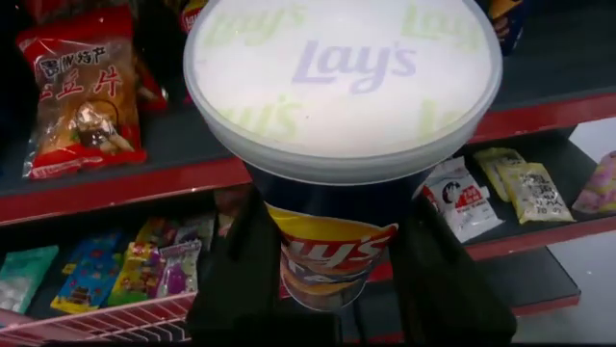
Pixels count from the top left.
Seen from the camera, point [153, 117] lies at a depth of 55 cm.
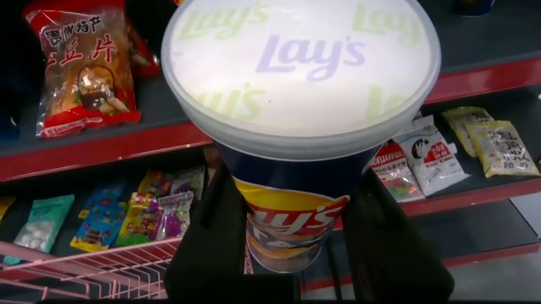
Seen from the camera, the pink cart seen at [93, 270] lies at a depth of 57 cm.
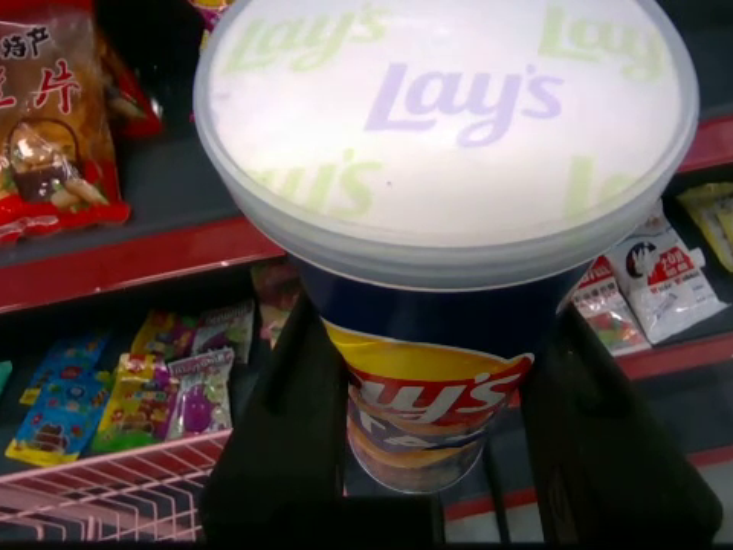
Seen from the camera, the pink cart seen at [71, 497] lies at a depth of 58 cm.
